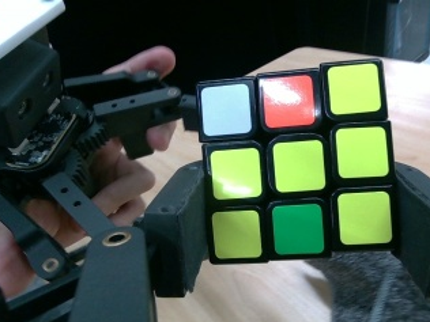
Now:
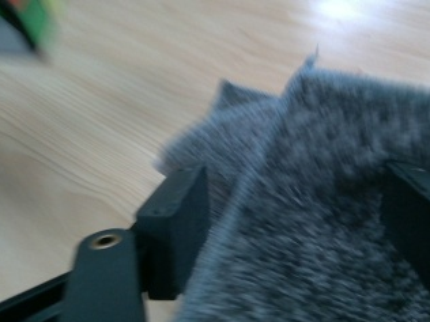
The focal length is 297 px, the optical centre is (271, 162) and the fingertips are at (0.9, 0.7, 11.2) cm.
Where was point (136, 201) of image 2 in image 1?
[284, 281]
